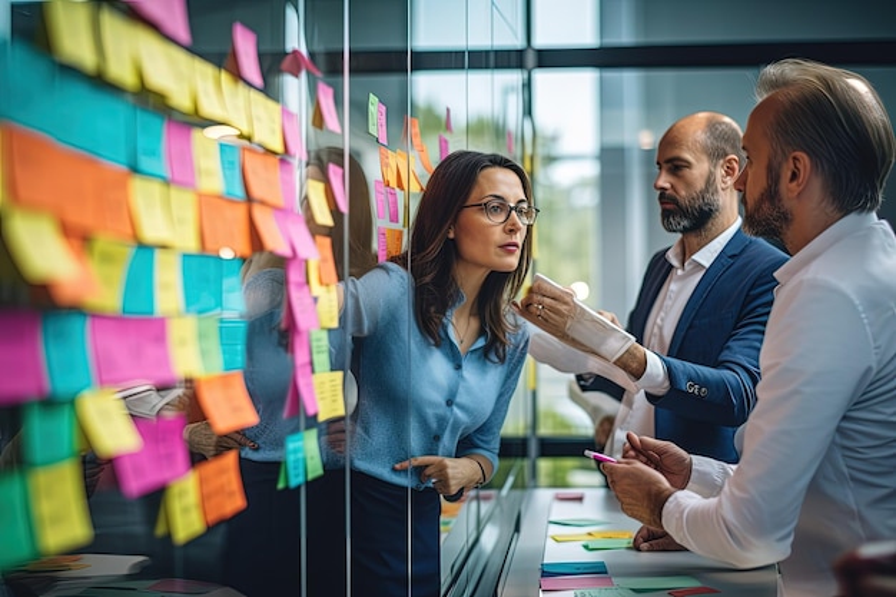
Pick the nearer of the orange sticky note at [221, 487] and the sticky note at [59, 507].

sticky note

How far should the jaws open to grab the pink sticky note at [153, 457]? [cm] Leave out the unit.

7

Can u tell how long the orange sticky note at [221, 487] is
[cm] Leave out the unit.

7

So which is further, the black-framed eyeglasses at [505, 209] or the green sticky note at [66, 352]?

black-framed eyeglasses

